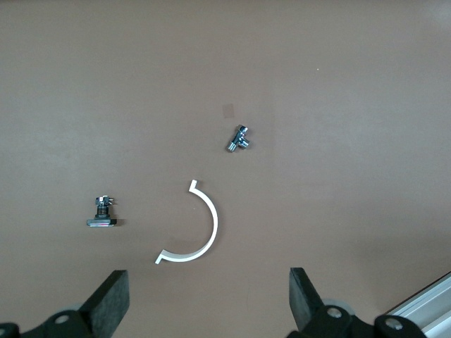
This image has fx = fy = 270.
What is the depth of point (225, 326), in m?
0.594
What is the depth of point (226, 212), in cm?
59.1
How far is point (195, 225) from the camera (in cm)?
59.2
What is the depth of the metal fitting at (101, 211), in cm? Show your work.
Actual size: about 6.2 cm
Opposite edges: (101, 196), (101, 226)
Apparent size = 226 - 196 = 30 px
Depth = focal length * actual size / apparent size = 270 * 6.2 / 30 = 55.8 cm
